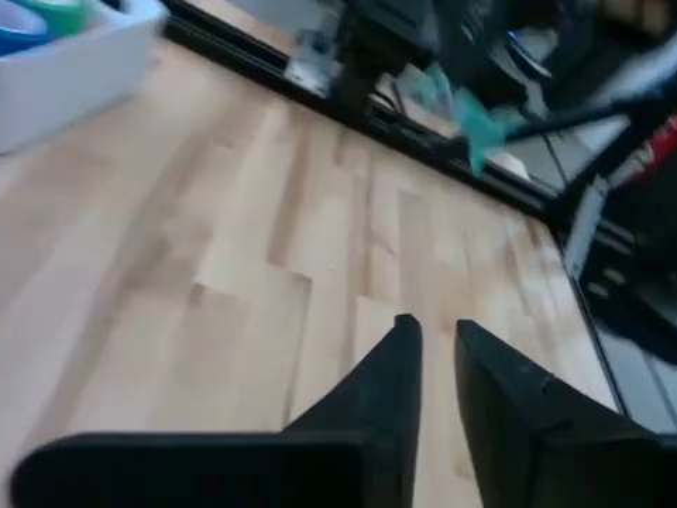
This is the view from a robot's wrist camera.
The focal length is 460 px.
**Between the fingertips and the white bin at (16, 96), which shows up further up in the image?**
The white bin at (16, 96).

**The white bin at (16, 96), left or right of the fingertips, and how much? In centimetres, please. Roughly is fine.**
Left by 29 centimetres.

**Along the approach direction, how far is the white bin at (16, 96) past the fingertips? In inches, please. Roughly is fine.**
10 inches.

